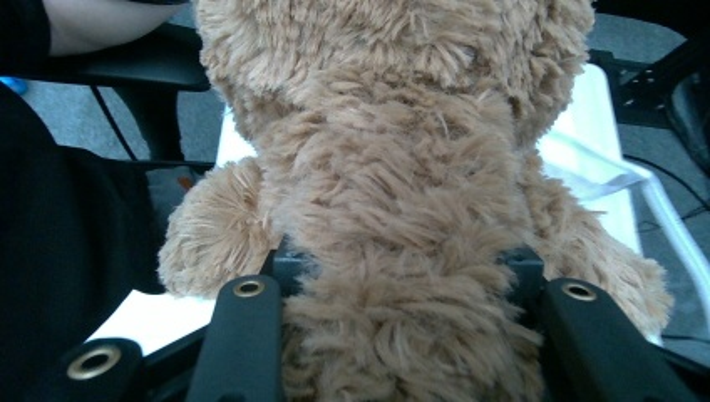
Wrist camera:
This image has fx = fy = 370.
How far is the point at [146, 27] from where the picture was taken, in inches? 16.4 inches
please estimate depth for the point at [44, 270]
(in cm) 33.7 centimetres
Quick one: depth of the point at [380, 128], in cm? 8.8 centimetres
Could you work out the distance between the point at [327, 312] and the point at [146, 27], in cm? 47.1 centimetres
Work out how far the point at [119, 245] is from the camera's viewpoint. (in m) 0.420 metres
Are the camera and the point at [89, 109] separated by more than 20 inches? Yes
